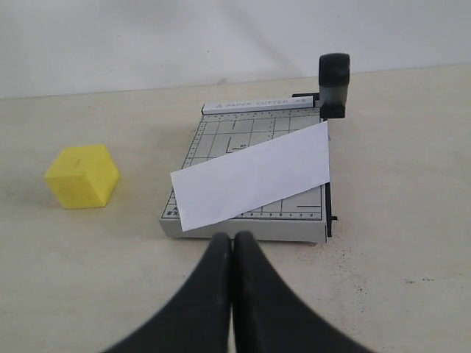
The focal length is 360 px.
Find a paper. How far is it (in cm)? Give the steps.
Pixel: (239, 182)
Opposite edges: (176, 203), (328, 153)
Size in pixels = sqrt((328 - 176)^2 + (203 - 153)^2) = 160 px
Real size: about 18.2 cm
Depth = focal length * real size / size in pixels = 360 * 18.2 / 160 = 41.0 cm
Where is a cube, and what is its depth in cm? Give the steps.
Pixel: (82, 176)
Opposite edges: (45, 180), (119, 174)
Size in pixels = sqrt((119 - 45)^2 + (180 - 174)^2) = 74 px
Real size: about 9.4 cm
Depth = focal length * real size / size in pixels = 360 * 9.4 / 74 = 45.7 cm
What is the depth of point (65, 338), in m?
0.352
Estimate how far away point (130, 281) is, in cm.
38.7
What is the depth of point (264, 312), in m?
0.073
